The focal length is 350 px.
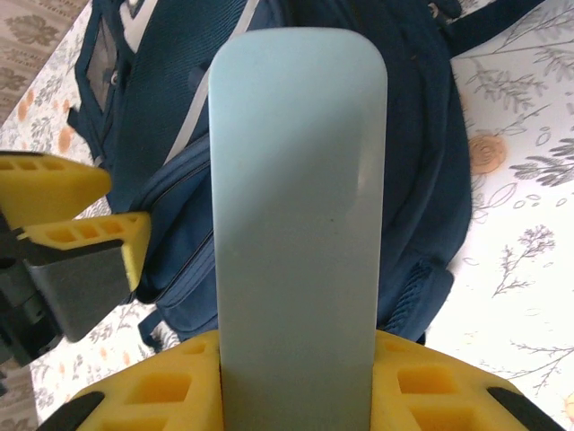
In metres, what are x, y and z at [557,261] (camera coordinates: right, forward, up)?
(0.164, 0.211, -0.028)

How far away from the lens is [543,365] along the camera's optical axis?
215 millimetres

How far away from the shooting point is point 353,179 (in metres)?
0.066

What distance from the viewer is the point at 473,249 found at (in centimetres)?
23.7

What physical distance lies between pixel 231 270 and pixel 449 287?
0.661 ft

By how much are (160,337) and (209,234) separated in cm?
28.3

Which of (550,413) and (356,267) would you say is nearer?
(356,267)

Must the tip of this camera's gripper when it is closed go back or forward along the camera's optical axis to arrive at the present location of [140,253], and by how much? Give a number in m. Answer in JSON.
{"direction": "forward", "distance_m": 0.087}

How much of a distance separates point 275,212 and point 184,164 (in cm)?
13.1

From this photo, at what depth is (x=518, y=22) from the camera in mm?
222

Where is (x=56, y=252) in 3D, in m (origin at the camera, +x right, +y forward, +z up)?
(-0.096, 0.142, -0.015)

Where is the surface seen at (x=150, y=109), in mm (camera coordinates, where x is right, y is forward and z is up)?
(-101, 253, 77)

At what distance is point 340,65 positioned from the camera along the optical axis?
2.50 inches

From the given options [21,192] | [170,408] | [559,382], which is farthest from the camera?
[559,382]

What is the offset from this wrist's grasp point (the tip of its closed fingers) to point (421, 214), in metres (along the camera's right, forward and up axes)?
(0.064, 0.081, 0.036)

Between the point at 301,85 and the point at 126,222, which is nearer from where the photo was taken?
the point at 301,85

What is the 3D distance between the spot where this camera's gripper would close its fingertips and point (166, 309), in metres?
0.186

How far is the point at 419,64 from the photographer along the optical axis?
0.175m

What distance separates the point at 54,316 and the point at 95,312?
0.70 inches

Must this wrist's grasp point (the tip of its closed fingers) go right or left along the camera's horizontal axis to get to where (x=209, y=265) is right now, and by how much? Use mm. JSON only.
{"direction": "left", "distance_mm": 48}

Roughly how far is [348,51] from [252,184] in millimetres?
30

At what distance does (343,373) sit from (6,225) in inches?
6.71

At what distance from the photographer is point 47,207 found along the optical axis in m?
0.196

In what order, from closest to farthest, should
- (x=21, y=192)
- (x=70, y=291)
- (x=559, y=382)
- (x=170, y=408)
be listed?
(x=170, y=408) → (x=70, y=291) → (x=21, y=192) → (x=559, y=382)

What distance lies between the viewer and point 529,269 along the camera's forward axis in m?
0.219

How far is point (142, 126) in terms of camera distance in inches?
10.21
